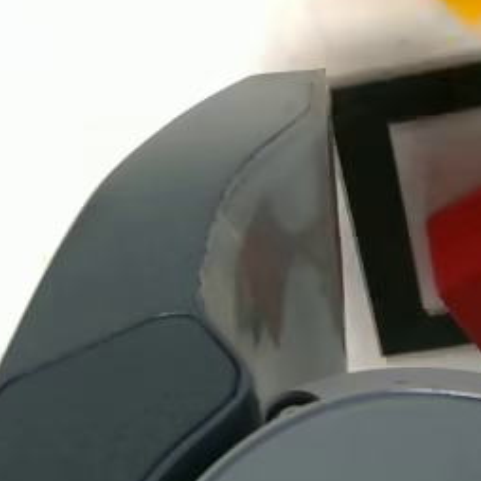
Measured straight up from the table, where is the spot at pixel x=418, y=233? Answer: Relative to the table, the height of the spot at pixel x=418, y=233 is 0 millimetres.
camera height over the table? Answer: The lens's height over the table is 206 millimetres.
